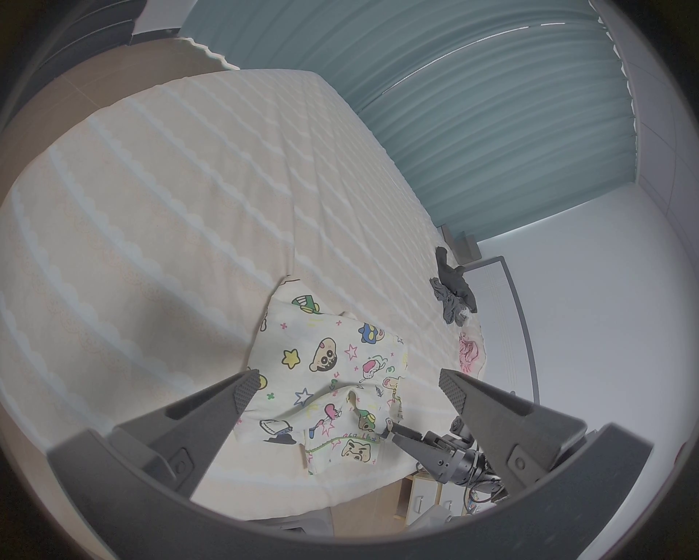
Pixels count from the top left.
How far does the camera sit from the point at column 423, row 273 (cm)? 77.5 centimeters
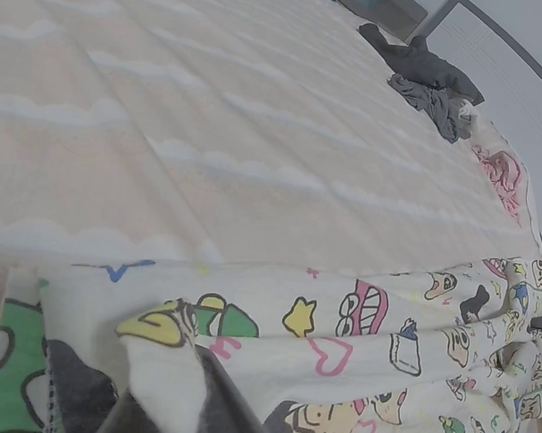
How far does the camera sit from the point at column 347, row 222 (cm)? 24.8 centimeters
